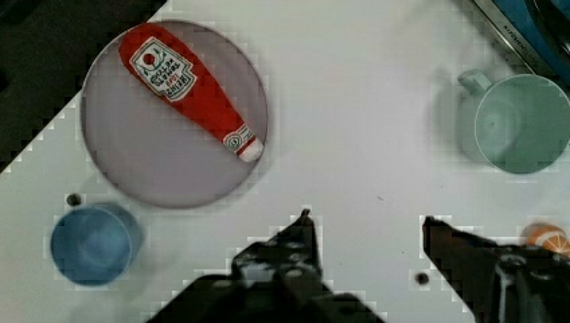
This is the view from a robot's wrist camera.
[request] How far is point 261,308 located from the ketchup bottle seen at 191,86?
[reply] Approximately 43.8cm.
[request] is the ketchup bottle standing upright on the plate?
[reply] It's not upright, it's lying on its side on the plate.
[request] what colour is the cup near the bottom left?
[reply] It's blue.
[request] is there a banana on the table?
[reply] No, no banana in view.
